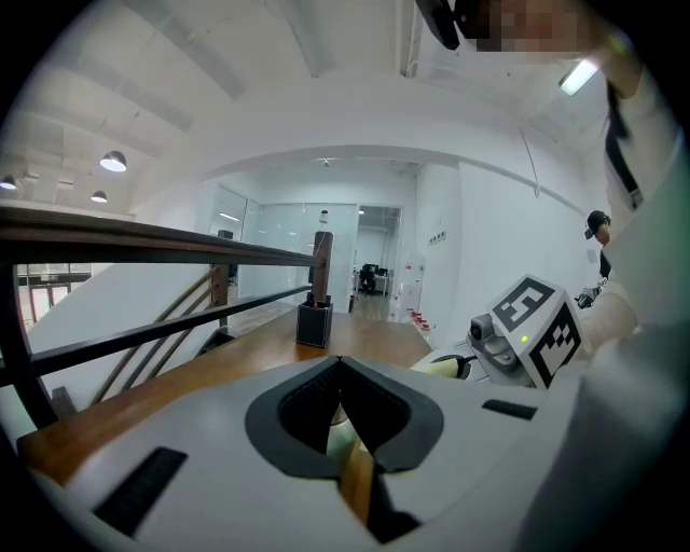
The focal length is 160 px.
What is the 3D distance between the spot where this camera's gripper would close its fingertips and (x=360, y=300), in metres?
4.949

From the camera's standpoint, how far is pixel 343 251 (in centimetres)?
357.9

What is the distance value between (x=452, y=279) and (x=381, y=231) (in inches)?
143.61

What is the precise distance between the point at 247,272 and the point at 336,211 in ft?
8.687

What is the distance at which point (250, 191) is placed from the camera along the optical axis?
333.4 centimetres

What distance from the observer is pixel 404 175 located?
316.5 cm

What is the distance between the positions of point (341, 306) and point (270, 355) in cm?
330.4

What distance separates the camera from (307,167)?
11.416ft

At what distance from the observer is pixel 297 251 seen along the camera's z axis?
12.223ft

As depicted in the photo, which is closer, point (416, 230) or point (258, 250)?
point (258, 250)

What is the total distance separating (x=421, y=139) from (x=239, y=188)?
3.589 metres

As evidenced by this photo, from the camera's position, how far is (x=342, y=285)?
3.611 metres

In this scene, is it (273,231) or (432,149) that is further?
(273,231)

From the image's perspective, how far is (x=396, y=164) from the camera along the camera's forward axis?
2.951 m

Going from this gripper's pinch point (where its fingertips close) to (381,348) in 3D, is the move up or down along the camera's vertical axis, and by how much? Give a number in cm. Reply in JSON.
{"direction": "down", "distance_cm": 18.2}

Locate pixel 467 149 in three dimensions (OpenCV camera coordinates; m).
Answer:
(1.279, -1.321, 1.190)

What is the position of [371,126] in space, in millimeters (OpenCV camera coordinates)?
(285, -1567, 1338)

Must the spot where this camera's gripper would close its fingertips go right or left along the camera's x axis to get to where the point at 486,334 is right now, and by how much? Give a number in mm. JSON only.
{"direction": "right", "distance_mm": 135}

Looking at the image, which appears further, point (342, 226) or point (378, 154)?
point (342, 226)

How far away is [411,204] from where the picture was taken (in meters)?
3.210

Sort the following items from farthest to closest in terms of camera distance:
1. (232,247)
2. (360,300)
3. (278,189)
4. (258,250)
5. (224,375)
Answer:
(360,300)
(278,189)
(258,250)
(232,247)
(224,375)

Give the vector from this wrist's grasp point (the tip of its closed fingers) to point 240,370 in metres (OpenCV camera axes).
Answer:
(-0.235, 0.154, 0.184)

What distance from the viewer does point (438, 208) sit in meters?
1.912

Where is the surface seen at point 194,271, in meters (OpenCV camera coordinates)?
(-1.927, -0.065, 1.667)

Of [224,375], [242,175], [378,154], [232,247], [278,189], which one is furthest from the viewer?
[278,189]

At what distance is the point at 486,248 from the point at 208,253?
190.9 centimetres

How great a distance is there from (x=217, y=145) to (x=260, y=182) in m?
1.858
